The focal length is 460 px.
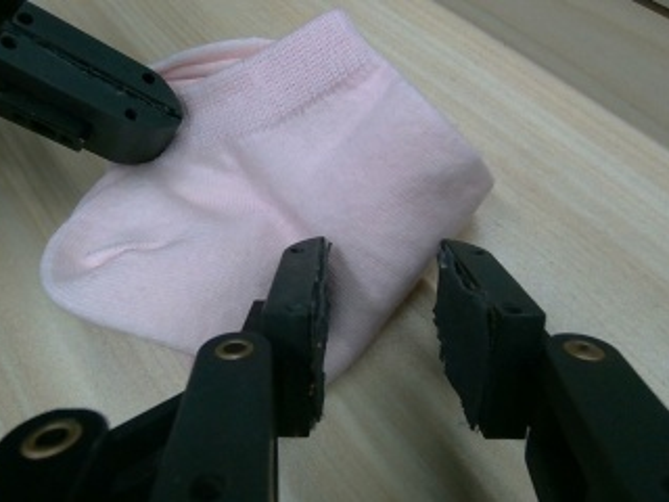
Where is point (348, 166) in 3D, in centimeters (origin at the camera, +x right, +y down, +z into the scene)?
(0.3, -2.0, 10.9)

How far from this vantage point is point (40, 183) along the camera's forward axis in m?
0.144

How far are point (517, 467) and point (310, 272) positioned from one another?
0.063 meters

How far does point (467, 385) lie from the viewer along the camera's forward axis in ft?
0.252

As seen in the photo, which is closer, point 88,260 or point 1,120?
point 88,260

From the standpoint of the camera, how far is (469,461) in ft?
0.323

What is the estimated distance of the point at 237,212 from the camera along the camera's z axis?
4.61 inches

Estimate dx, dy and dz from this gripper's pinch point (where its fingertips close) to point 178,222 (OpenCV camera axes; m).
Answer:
(-0.051, -0.014, 0.006)

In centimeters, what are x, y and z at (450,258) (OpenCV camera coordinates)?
(2.2, 0.1, 8.7)

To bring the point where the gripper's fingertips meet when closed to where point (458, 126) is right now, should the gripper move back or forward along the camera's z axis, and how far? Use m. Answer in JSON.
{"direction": "forward", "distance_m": 0.021}

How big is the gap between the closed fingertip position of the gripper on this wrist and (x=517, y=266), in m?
0.035

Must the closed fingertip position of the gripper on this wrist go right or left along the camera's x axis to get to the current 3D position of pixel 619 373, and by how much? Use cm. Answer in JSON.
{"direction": "right", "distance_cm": 2.7}

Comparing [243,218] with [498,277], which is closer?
[498,277]

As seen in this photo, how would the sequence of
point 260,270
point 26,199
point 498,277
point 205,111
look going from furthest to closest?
point 26,199 > point 205,111 > point 260,270 > point 498,277

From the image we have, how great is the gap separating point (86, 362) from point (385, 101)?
99 millimetres

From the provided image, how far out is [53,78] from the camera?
0.101 metres

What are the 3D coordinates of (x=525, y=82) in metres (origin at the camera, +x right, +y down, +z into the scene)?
(0.058, -0.052, 0.137)

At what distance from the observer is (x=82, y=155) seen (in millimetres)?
146

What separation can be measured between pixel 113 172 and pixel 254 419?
0.099 meters

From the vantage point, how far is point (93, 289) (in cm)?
11.5

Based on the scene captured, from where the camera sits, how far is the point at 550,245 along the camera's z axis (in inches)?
4.54

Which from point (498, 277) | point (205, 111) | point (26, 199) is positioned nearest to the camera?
point (498, 277)

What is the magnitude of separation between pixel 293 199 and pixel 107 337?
2.43 inches

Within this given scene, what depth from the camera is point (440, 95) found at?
0.139 m

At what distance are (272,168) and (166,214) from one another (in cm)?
3.1

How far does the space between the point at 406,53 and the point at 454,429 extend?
115mm

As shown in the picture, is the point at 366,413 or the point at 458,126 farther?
the point at 458,126
